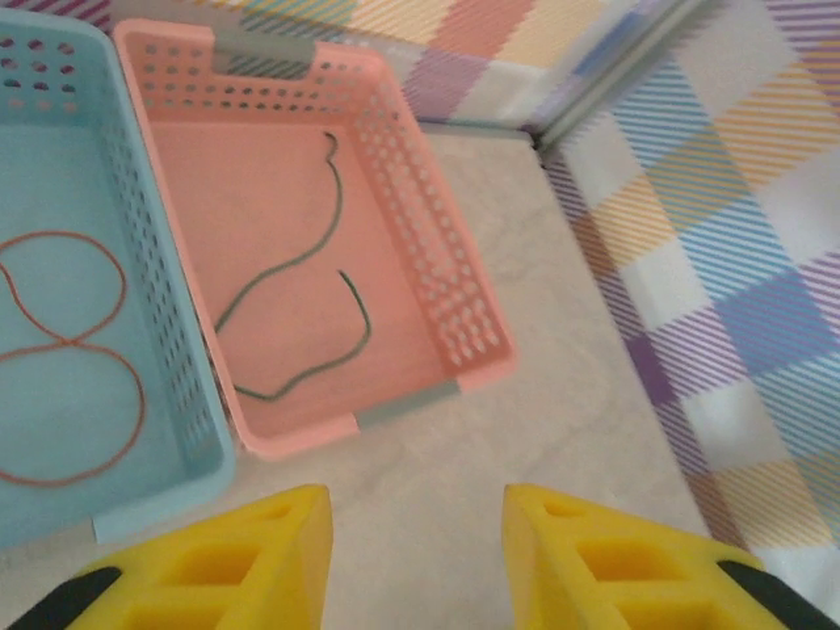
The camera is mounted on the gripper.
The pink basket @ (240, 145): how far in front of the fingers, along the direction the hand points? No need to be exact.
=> 0.38 meters ahead.
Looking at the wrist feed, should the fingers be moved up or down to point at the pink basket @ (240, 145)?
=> Up, in the image.
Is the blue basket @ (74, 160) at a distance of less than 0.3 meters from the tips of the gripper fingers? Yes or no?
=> No
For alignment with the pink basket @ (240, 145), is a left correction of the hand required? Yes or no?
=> Yes
